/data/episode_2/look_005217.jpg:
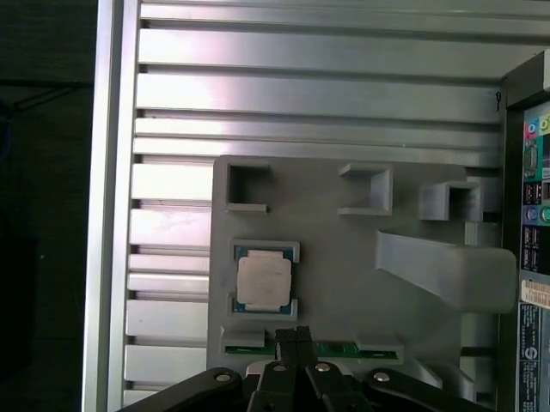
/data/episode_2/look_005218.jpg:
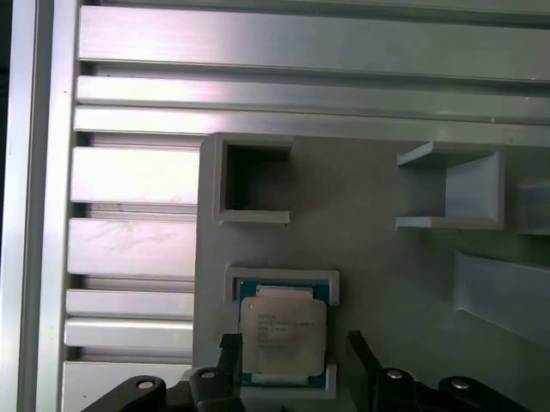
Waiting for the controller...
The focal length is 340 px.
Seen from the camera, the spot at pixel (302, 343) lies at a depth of seventeen centimetres.
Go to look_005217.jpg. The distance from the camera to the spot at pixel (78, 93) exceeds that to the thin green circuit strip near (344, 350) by eighty-six centimetres.
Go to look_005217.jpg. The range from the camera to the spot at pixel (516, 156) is twenty-eight centimetres.
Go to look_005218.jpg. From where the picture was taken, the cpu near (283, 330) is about seventeen centimetres away.
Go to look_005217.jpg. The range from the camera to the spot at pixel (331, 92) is thirty centimetres.
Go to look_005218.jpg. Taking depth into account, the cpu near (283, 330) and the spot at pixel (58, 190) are fourteen centimetres apart.
